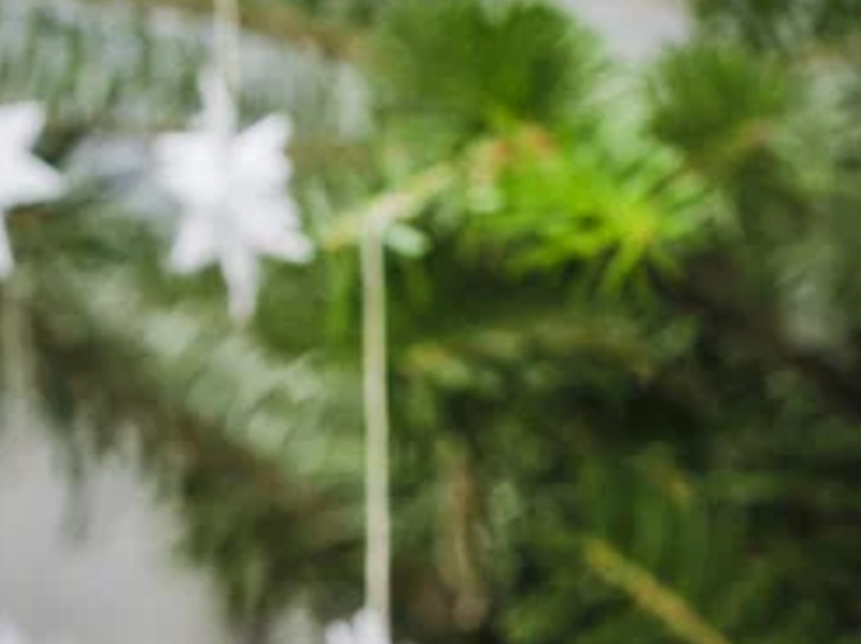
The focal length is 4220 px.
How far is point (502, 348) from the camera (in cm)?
68.5
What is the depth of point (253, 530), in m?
0.828
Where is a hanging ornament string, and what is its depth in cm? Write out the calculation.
Location: (376, 428)
Opposite edges: (372, 225), (386, 628)
Span in pixels = √((386 - 372)² + (628 - 225)²) = 403 px
Physical span ≈ 6.1 cm
Depth = focal length × physical span / span in pixels = 4220 × 6.1 / 403 = 63.9 cm
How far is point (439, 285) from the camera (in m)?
0.670
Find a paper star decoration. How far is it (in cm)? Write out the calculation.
Location: (232, 194)
Opposite edges: (211, 71), (250, 313)
Span in pixels = √((250 - 211)² + (313 - 71)²) = 245 px
Physical span ≈ 3.7 cm
Depth = focal length × physical span / span in pixels = 4220 × 3.7 / 245 = 63.7 cm
